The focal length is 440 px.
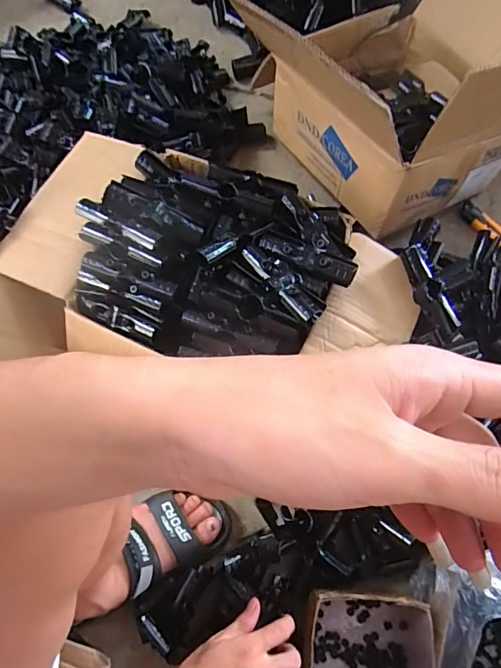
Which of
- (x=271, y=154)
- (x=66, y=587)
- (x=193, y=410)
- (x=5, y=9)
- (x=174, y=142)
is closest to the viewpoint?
(x=193, y=410)

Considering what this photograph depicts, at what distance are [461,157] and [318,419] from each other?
0.70 m

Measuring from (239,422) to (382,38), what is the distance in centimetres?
94.0

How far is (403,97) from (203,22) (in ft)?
1.65

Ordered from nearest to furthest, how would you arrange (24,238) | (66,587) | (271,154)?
(66,587) < (24,238) < (271,154)

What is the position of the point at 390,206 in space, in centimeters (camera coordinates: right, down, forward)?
(22.3, -19.3, 71.6)

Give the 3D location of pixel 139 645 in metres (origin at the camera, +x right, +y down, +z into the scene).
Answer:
(-0.153, 0.431, 0.573)

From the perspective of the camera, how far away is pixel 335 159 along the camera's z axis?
75.3 cm

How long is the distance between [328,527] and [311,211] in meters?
0.44

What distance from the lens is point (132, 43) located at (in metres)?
0.93

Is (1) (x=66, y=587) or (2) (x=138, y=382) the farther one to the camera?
(1) (x=66, y=587)

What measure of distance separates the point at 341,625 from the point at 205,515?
24.0cm

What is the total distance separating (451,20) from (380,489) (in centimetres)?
96.9

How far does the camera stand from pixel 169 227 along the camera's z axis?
59.7 centimetres

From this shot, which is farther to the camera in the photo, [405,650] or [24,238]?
[24,238]

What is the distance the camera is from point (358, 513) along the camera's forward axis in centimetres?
58.5

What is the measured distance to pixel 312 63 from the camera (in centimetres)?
69.9

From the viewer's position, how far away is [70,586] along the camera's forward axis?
29.2 cm

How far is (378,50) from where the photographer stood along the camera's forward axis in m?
0.86

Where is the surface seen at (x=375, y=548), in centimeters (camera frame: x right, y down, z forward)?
(17.9, 30.7, 58.8)

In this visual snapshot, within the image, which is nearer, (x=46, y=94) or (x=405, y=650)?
(x=405, y=650)

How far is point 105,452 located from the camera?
0.15m

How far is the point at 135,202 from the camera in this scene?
23.76 inches
